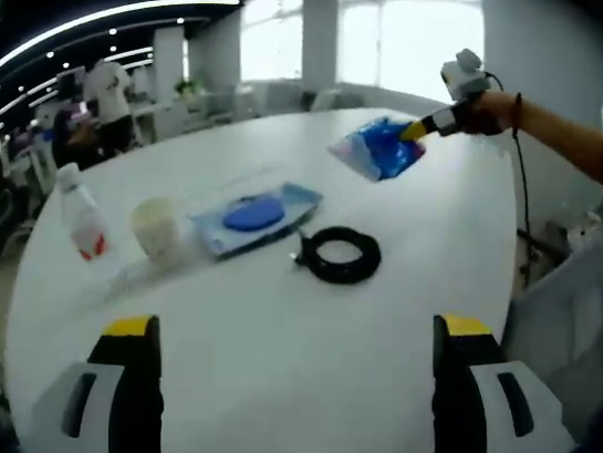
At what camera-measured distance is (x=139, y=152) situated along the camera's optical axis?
2.344 ft

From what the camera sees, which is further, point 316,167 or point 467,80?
point 316,167

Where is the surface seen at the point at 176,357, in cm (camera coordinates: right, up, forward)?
(-12.5, -13.4, 18.6)

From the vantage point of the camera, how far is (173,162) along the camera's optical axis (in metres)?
0.609

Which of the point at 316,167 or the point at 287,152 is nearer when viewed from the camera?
the point at 316,167

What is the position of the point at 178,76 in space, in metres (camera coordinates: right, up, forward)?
(-2.674, 3.252, 3.852)

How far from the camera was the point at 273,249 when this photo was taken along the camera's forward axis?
1.076 feet

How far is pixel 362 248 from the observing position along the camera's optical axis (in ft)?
1.078

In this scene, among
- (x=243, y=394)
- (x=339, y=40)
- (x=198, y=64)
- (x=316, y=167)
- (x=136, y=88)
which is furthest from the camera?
(x=198, y=64)

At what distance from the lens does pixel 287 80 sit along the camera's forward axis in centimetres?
297.9

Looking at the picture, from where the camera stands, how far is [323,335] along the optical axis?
0.734 feet

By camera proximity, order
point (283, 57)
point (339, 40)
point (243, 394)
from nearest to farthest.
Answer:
point (243, 394) → point (339, 40) → point (283, 57)

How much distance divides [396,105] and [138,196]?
247.6 centimetres

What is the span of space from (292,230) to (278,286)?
0.110 metres

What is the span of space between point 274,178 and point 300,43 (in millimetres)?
3126

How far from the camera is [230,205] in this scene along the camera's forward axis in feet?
1.336

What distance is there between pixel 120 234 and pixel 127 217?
53 mm

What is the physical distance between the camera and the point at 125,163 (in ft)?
2.067

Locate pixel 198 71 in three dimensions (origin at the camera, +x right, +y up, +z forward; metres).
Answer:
(-2.538, 3.831, 4.489)

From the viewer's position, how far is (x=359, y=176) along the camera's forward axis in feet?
1.777

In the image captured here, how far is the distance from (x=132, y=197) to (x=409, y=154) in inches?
22.13

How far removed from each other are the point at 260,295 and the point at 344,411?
6.29 inches

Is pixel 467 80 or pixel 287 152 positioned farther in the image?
pixel 287 152
